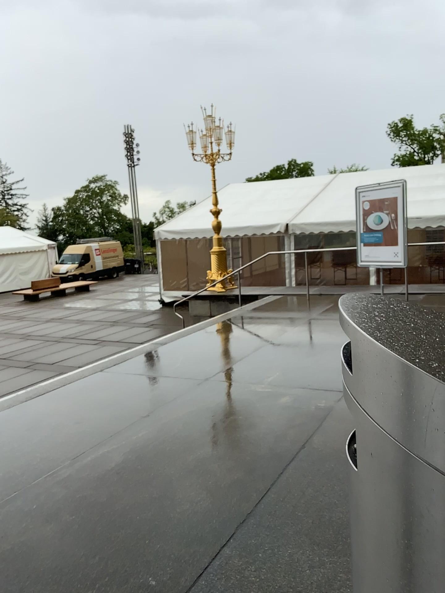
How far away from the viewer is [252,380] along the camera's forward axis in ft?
15.1

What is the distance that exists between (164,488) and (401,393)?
2.34 m

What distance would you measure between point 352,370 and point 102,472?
8.39 feet

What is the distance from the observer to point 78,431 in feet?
12.1

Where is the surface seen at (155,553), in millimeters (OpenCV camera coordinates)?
(-310, 1178, 2256)

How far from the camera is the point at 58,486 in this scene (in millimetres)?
2920

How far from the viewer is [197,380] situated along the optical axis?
15.5 ft

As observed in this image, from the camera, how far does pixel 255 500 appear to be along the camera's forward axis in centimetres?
263

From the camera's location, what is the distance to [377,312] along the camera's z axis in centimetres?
99

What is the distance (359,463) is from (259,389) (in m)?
3.40

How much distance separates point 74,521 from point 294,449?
1.39 m

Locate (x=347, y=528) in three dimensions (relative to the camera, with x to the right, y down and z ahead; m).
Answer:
(0.58, 1.09, 2.31)

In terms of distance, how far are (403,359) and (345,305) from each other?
236 millimetres

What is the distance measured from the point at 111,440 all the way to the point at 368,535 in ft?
9.54

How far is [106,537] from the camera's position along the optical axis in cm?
241

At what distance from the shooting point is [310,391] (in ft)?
14.0

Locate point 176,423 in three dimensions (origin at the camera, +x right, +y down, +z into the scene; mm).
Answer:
(-355, 969, 3721)

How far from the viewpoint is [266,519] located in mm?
2457
